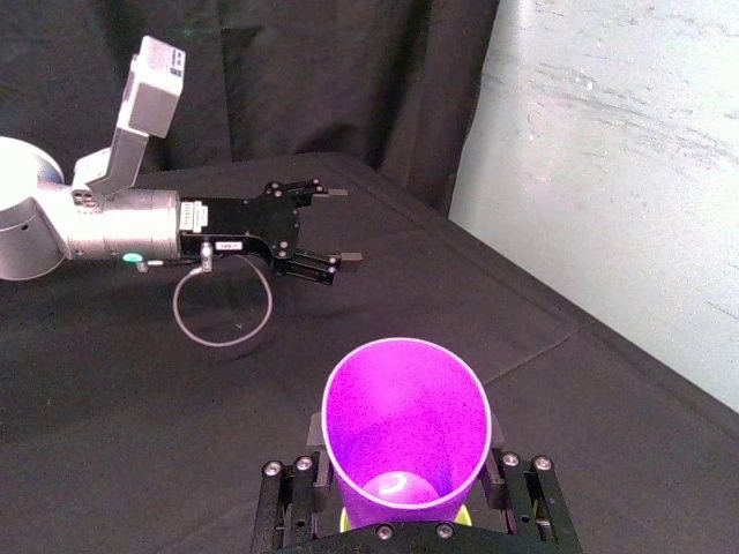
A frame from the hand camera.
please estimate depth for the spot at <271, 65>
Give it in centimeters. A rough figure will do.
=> Depth: 76 cm.
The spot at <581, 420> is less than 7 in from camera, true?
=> No.
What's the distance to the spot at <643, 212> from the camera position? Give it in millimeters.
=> I'd say 701 mm.
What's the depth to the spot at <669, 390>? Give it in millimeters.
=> Depth: 436 mm.
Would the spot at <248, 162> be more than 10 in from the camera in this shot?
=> Yes.
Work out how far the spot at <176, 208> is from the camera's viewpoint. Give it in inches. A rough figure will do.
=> Depth: 14 in.
